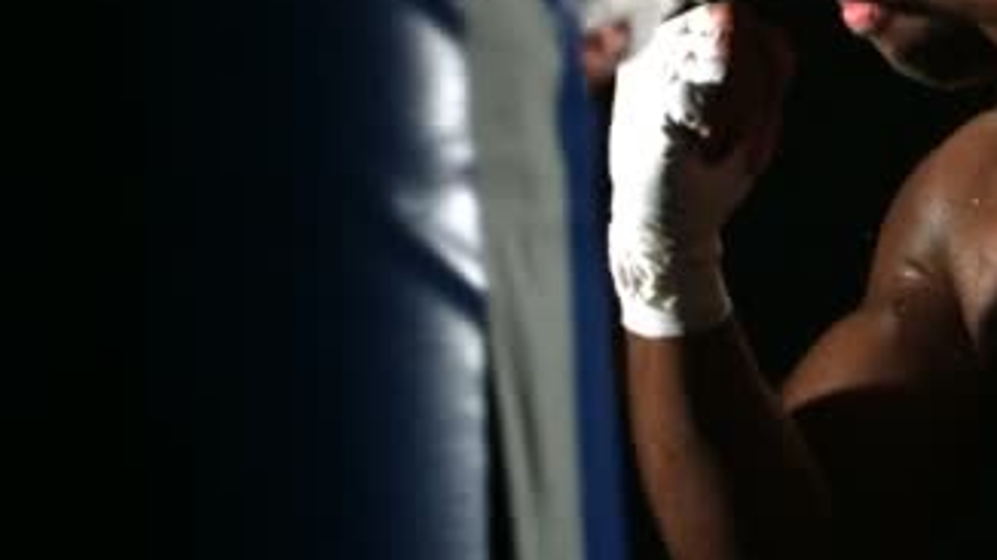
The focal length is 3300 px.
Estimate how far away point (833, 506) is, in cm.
187.3
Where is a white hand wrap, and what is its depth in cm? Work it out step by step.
Pixel: (671, 182)
Edge pixels: (665, 335), (677, 16)
Apparent size = sqrt((677 - 665)^2 + (335 - 16)^2) = 319 px
Real size: about 16.5 cm
Depth = focal length * real size / apparent size = 3300 * 16.5 / 319 = 170.7 cm
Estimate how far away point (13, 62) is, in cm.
91.9
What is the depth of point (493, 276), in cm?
95.5
